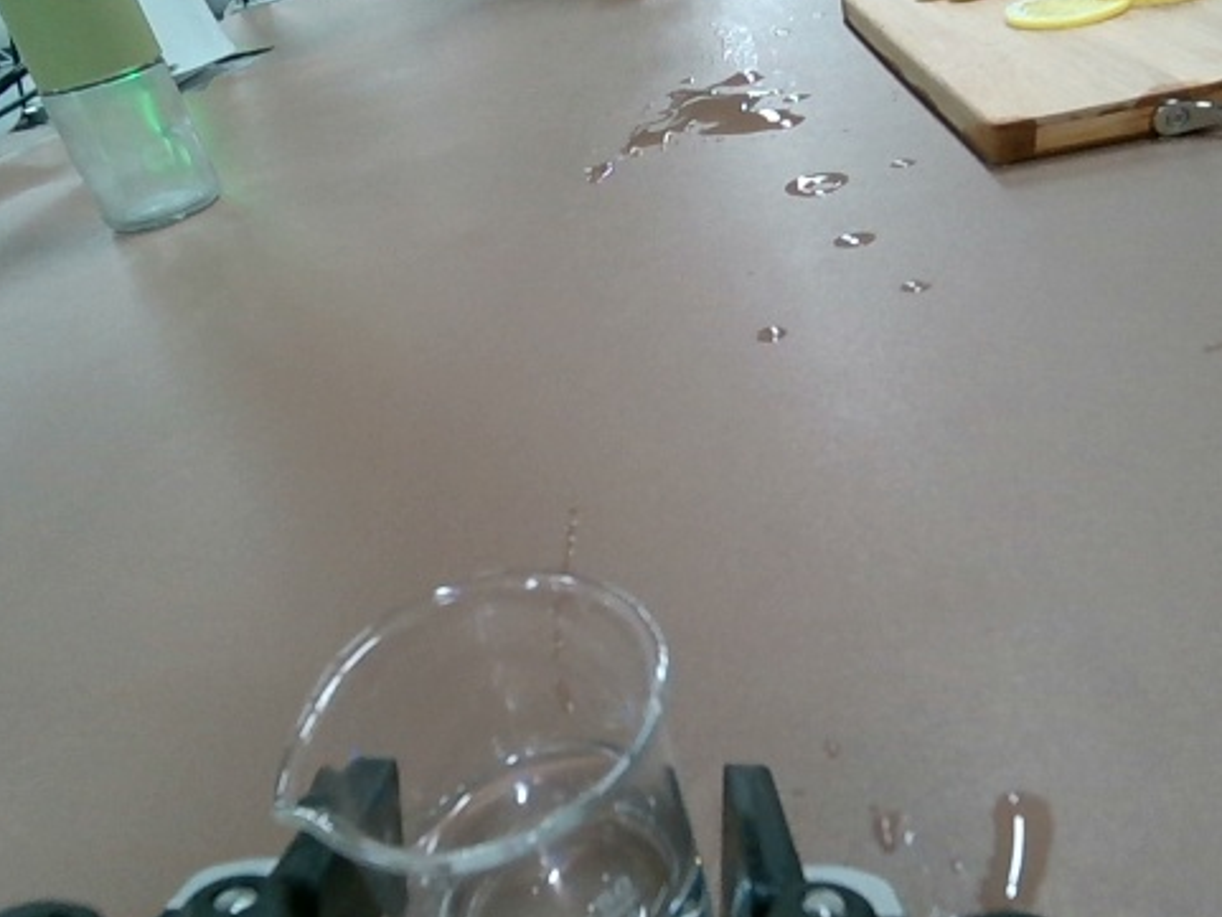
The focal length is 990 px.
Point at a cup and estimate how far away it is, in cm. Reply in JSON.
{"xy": [481, 753], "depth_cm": 16.6}
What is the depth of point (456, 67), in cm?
79.9
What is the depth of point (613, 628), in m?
0.169
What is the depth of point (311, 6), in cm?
143.1
